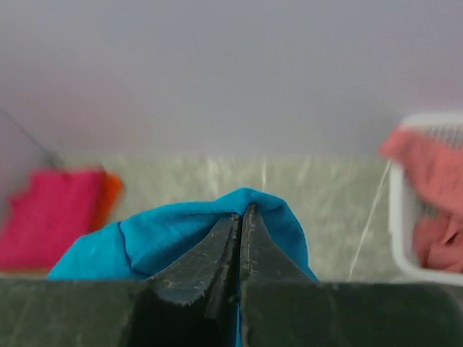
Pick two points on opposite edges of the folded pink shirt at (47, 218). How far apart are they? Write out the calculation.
Actual size ≈ 21.4 cm
Endpoints: (26, 268), (69, 171)
Size in the image = √((69 - 26)² + (268 - 171)²) = 106 px
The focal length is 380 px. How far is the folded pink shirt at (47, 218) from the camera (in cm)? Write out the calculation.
Distance = focal length × actual size / size in the image = 380 × 21.4 / 106 = 76.7 cm
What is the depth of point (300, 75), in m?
0.585
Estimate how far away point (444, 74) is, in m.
0.529
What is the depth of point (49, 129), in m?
0.871
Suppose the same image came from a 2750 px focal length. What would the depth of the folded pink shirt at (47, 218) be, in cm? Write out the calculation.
Distance = focal length × actual size / size in the image = 2750 × 21.4 / 106 = 555.2 cm
